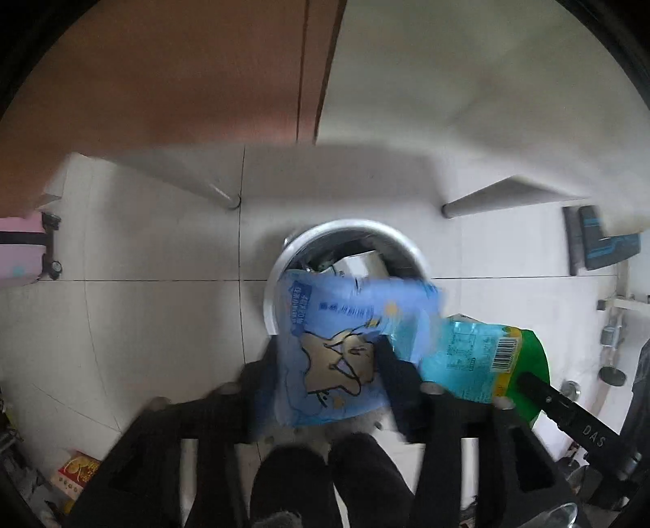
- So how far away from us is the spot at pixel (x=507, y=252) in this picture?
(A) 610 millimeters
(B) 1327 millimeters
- (A) 610 millimeters
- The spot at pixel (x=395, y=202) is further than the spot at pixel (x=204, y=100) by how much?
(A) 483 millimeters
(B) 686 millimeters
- (A) 483 millimeters
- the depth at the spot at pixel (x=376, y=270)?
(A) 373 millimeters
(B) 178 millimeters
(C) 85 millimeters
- (A) 373 millimeters
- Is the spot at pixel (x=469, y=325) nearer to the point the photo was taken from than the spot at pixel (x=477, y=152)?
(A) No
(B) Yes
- (A) No
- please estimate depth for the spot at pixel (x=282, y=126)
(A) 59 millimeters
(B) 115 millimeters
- (B) 115 millimeters
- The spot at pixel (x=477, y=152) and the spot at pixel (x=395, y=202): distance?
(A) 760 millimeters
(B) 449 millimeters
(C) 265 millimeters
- (B) 449 millimeters
